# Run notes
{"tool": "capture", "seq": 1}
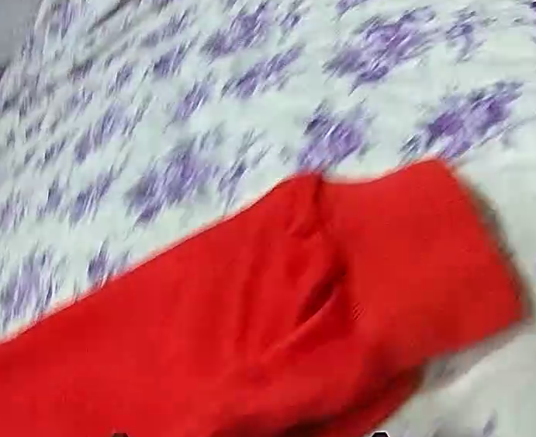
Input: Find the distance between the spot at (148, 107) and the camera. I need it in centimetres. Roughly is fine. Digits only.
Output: 40
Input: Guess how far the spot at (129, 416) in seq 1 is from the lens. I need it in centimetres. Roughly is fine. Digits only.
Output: 20
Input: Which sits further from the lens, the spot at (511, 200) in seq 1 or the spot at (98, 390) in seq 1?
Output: spot at (98, 390) in seq 1
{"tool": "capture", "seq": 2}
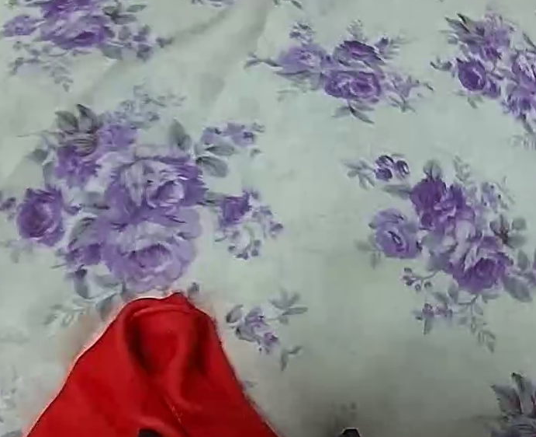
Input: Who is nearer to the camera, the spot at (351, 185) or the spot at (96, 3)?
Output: spot at (351, 185)
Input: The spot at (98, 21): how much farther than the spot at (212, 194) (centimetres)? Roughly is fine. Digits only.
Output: 2
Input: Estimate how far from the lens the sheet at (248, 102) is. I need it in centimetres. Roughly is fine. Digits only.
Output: 16
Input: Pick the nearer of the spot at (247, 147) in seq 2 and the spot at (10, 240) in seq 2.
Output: spot at (10, 240) in seq 2
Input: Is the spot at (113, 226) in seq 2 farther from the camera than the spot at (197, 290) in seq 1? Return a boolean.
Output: false
